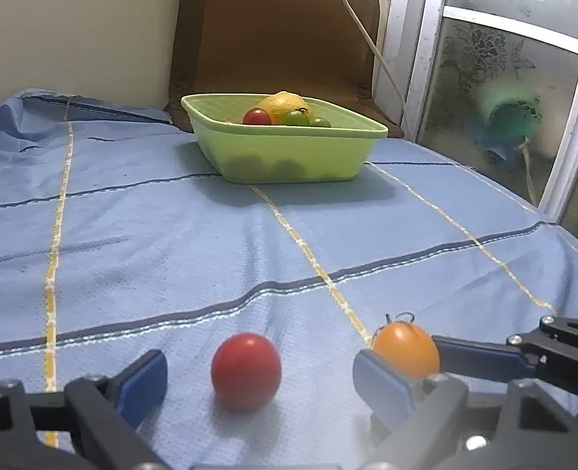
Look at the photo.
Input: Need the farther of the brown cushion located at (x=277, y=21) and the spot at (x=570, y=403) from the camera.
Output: the brown cushion located at (x=277, y=21)
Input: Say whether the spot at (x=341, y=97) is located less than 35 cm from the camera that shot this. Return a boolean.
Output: false
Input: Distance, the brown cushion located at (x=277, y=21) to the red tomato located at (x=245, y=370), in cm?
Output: ~55.7 cm
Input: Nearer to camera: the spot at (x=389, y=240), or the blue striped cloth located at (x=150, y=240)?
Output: the blue striped cloth located at (x=150, y=240)
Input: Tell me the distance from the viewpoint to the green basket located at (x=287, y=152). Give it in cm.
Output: ~31.1 cm
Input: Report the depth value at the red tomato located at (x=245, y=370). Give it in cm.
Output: ~13.2 cm
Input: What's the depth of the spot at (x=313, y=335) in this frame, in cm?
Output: ~18.7 cm
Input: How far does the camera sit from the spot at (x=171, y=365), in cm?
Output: ~15.5 cm
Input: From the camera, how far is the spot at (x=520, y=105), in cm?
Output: ~53.5 cm
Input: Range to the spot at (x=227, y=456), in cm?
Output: ~12.4 cm
